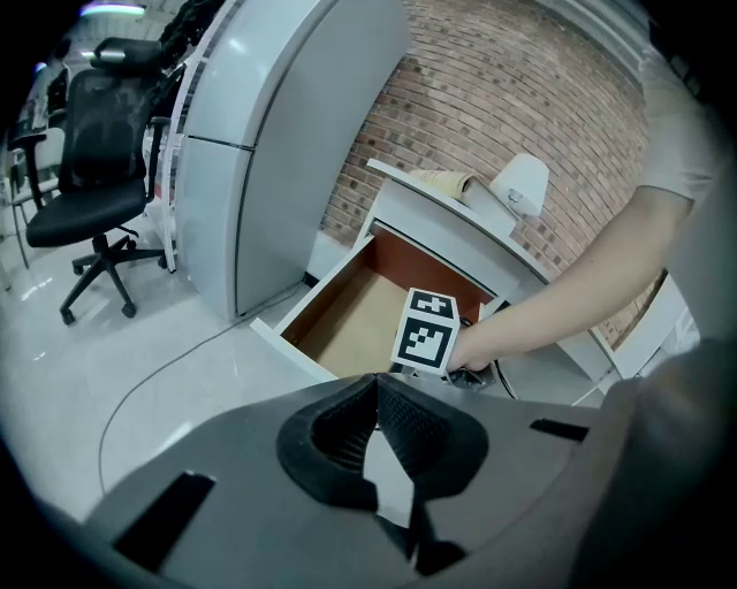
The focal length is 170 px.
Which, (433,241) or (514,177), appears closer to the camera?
(433,241)

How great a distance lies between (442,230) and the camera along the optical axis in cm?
29.6

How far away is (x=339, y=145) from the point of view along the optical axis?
2.012 feet

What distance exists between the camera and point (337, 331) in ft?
1.102

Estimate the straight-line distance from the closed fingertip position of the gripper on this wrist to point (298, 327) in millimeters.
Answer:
193

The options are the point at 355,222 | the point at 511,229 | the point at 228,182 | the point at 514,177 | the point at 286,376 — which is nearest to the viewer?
the point at 511,229

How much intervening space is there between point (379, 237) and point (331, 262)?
695 millimetres

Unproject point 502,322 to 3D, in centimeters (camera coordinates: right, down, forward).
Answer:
(15.1, 3.5, 17.2)

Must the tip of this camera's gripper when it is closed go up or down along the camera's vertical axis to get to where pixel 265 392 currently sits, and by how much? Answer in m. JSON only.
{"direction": "down", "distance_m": 0.331}

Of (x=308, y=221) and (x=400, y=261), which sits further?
(x=308, y=221)

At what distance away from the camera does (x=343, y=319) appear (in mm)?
354

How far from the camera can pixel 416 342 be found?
0.599ft

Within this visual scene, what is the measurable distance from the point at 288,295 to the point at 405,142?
100.8 centimetres

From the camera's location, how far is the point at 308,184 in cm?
62.4

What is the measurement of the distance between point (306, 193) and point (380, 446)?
1.024 m

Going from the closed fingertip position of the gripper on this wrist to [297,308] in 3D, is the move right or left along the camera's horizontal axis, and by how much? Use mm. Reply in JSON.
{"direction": "left", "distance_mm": 113}

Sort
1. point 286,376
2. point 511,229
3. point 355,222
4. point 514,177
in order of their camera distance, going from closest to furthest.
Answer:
point 511,229
point 514,177
point 286,376
point 355,222

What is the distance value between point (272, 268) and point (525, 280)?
0.889 metres

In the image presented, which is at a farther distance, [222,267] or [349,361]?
[222,267]

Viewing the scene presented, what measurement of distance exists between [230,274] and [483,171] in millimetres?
1119

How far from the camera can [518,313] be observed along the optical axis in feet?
0.533

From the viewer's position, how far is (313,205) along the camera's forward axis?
2.445 feet

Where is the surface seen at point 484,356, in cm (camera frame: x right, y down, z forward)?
(13.6, 7.7, 18.2)

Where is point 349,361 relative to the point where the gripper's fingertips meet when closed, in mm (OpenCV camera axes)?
(-49, 77, 201)

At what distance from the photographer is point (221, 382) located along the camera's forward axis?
0.488 m

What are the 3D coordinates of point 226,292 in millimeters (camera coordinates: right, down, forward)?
(-540, 1, 539)

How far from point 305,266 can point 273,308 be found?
1.070ft
